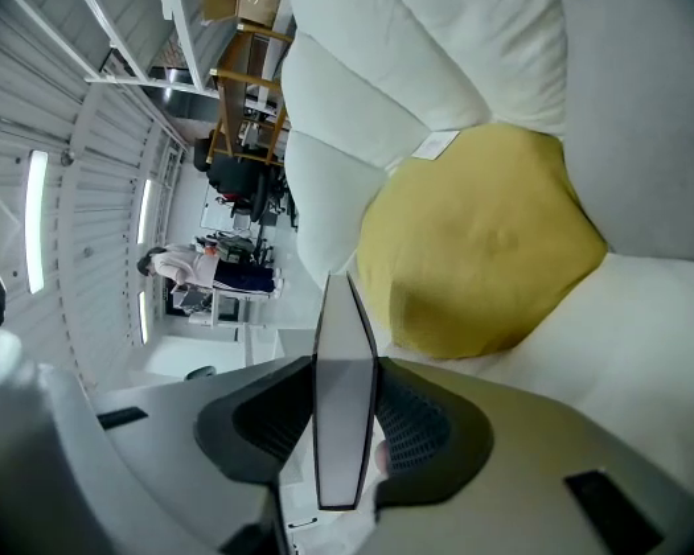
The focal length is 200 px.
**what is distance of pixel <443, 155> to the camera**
Its depth is about 22.4 centimetres.

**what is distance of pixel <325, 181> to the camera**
Its depth is about 38.8 centimetres.

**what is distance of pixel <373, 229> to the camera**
Its depth is about 34.4 centimetres.

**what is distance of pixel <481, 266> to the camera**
Its depth is about 16.4 centimetres.

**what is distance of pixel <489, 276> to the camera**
Its depth is about 15.7 centimetres.

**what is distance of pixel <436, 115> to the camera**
Its depth is about 21.8 centimetres.

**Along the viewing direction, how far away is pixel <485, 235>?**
It's 16.3 centimetres away.

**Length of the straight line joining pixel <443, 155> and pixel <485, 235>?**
I'd say 14.0 centimetres.

